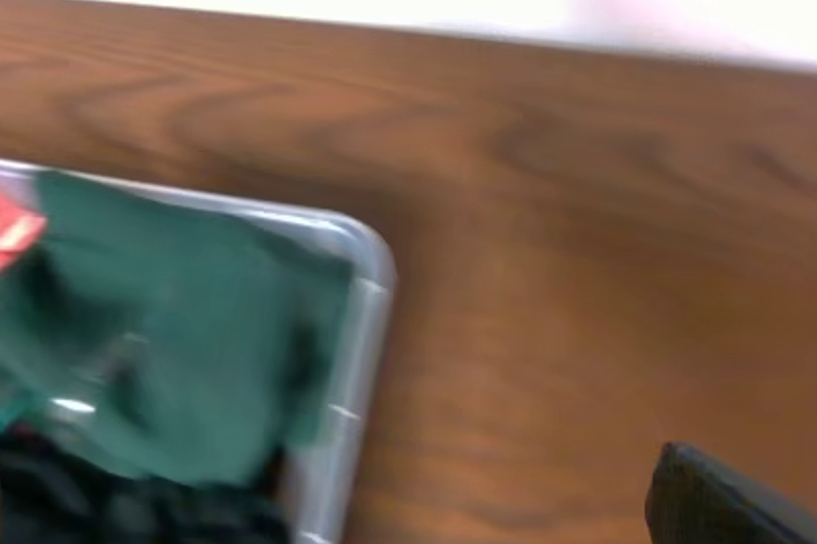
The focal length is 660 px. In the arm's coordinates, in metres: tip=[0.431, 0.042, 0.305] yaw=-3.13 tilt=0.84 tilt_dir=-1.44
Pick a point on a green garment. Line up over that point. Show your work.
Green garment: pixel (155, 323)
Spot straight below the gripper: (393, 523)
Gap right in the image ≈ -0.101 m
Gap up in the image ≈ 0.082 m
Image right, in the arm's axes = (cos(yaw), sin(yaw)) = (cos(-3.13), sin(-3.13)) = (-1.000, -0.012)
Image up, in the arm's axes = (-sin(yaw), cos(yaw)) = (0.012, -1.000)
Move = gap right * image right + gap up * image up = -0.101 * (-1.000, -0.012) + 0.082 * (0.012, -1.000) = (0.102, -0.081) m
Goal = tip + move = (0.431, 0.042) + (0.102, -0.081) = (0.533, -0.039) m
Length of the move = sqrt(0.102^2 + (-0.081)^2) = 0.130 m
Lined up before moving (within 0.02 m)? 0.130 >= 0.02, so no
